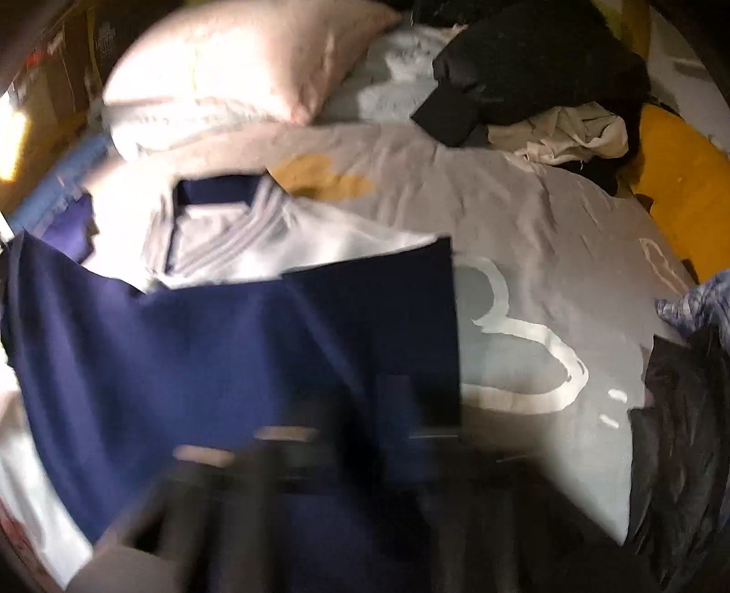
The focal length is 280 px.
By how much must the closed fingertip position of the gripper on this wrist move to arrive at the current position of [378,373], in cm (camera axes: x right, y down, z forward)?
(0.7, -0.3, 1.1)

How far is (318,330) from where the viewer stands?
152mm

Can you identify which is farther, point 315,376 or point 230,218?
point 230,218

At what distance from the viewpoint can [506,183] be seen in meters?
0.282

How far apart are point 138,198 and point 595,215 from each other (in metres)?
0.691

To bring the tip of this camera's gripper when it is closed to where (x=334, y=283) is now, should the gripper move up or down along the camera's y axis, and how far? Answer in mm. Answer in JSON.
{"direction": "up", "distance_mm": 51}

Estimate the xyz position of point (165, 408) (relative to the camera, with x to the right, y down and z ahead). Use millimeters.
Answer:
(-119, 62, 131)

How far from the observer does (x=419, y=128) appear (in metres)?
0.374

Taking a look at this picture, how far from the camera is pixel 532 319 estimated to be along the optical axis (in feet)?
0.550

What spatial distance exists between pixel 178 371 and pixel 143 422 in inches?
1.76

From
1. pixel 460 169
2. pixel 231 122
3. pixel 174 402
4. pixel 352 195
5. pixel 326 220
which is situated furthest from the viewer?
pixel 231 122

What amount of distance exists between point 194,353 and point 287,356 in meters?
0.065

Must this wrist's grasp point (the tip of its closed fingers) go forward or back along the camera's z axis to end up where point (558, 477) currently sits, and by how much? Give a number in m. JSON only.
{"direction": "back", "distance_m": 0.026}

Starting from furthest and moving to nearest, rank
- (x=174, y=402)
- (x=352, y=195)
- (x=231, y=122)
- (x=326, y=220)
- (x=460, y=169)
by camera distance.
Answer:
(x=231, y=122) → (x=460, y=169) → (x=352, y=195) → (x=326, y=220) → (x=174, y=402)

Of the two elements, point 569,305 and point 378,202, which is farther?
point 378,202

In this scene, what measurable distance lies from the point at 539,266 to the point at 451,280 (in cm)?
9.3

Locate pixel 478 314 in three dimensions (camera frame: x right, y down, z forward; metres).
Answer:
(0.077, 0.005, 0.173)

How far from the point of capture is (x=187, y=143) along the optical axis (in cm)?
42.6

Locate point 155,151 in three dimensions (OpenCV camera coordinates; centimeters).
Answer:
(-47.8, -36.0, 43.4)

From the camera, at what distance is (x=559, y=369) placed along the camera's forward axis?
14.2 cm

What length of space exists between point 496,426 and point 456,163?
0.313 meters

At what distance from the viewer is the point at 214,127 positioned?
16.53 inches

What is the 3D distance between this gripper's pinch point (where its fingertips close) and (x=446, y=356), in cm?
5.0

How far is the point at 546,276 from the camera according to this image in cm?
19.1

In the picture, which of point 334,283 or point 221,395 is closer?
point 221,395

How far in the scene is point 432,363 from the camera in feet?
0.476

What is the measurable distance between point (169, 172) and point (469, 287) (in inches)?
20.02
